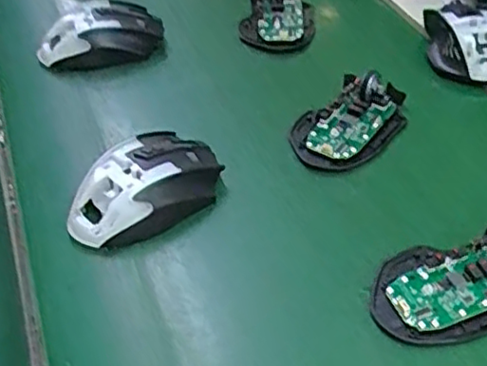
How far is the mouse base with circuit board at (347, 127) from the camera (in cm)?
53.5
